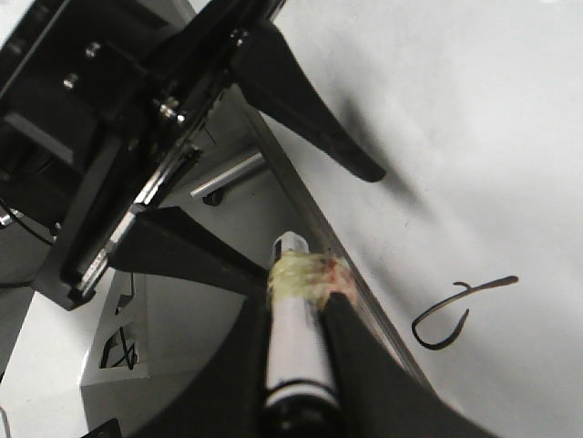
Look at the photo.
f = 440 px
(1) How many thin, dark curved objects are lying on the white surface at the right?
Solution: There is one.
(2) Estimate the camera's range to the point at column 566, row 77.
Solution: about 17.5cm
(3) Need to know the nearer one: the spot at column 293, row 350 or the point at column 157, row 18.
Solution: the spot at column 293, row 350
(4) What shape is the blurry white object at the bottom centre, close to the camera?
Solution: It is long and narrow, like a rod, with a rounded tip.
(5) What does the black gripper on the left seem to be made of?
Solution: Black metal or hard plastic
